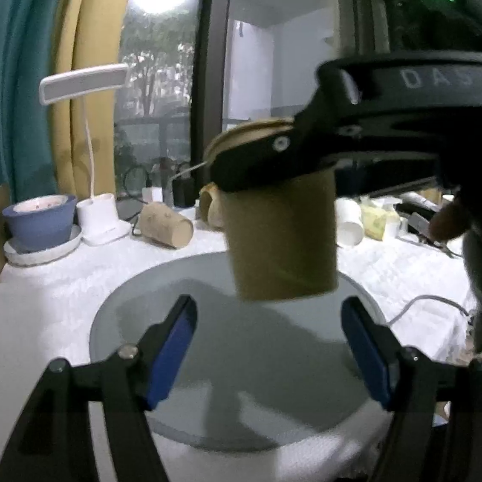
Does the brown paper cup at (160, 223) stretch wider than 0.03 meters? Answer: Yep
